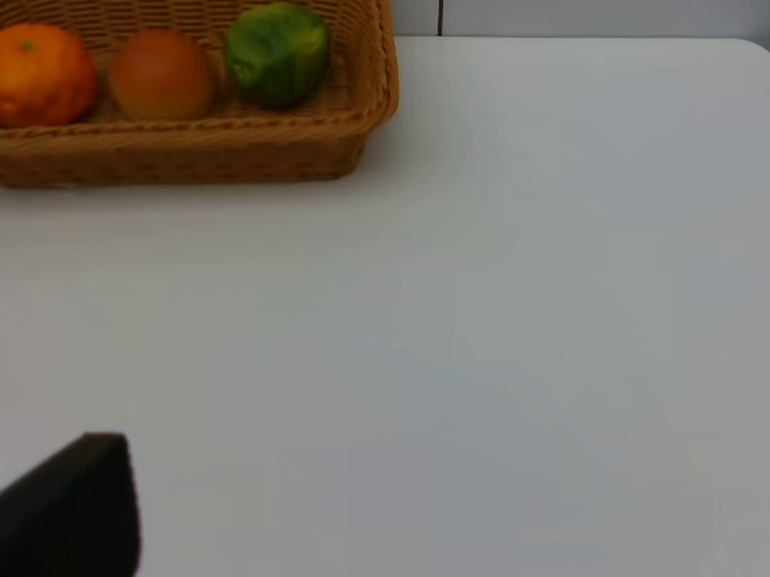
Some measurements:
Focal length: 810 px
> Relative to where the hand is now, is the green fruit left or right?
Left.
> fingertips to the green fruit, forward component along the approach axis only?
~42.8 cm.
